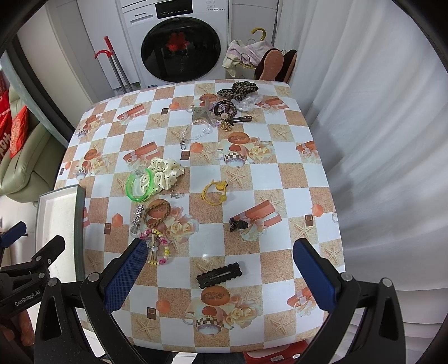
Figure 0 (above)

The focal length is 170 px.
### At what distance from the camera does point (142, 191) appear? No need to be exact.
Close to 36 centimetres.

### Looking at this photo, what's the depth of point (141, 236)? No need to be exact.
It's about 32 centimetres away.

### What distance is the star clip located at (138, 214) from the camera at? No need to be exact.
34 centimetres or so.

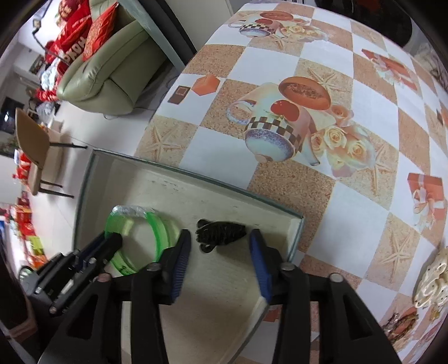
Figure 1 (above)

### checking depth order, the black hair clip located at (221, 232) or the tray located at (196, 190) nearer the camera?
The black hair clip, by the look of it.

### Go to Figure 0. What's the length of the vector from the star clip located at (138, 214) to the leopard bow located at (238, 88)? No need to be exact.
The distance is about 43 centimetres.

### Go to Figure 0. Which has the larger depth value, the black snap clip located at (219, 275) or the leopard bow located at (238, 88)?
The more distant is the leopard bow.

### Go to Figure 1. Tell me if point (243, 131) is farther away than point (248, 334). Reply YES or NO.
YES

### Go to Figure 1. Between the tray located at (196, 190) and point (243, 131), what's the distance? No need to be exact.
Straight line: 7 centimetres.

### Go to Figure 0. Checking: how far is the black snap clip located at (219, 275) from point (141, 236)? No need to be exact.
I'd say 17 centimetres.

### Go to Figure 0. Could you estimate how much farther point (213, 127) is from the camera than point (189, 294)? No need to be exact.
Roughly 15 centimetres.

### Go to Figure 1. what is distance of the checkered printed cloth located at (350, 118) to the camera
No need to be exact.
Looks like 12 centimetres.

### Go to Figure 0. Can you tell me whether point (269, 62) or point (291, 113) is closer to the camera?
It's point (291, 113).

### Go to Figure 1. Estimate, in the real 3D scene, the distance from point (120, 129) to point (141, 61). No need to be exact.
They're about 53 centimetres apart.

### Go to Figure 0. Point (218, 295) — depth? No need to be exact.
Somewhere near 28 centimetres.

